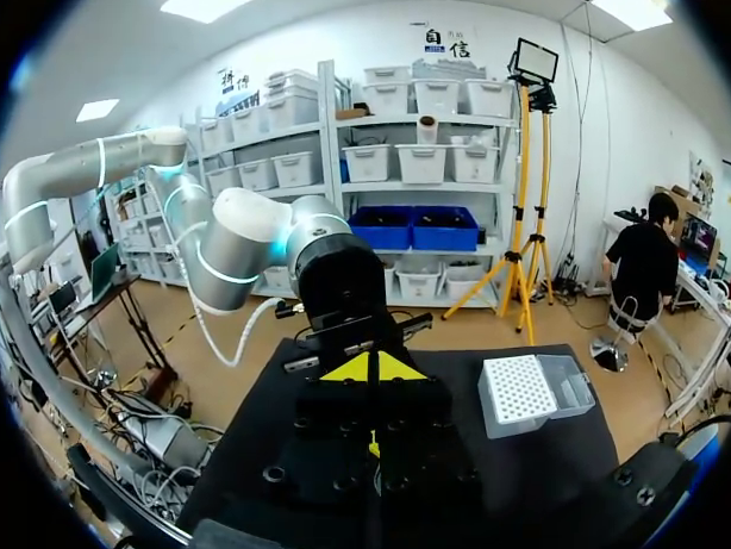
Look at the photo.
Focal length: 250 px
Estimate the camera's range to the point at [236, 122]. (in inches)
Maybe 56.0 inches.
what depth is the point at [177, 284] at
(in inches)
The point at [177, 284] sits about 93.5 inches away.
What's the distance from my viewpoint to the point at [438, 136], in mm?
1503 millimeters, roughly.
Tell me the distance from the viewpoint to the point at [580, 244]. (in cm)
Maybe 171.7 centimeters.
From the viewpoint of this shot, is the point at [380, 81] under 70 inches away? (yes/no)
yes
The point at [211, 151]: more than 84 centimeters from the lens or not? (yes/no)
yes
